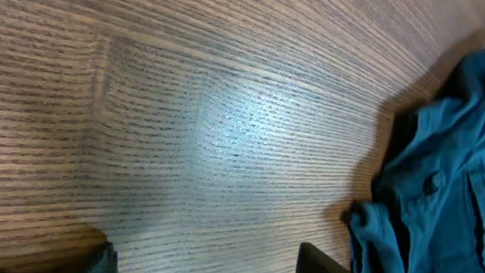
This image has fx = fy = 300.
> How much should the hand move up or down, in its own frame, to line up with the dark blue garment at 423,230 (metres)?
Down: 0.066 metres
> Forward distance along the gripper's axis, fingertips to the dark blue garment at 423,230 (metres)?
0.088 metres
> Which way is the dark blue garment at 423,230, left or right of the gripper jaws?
Right
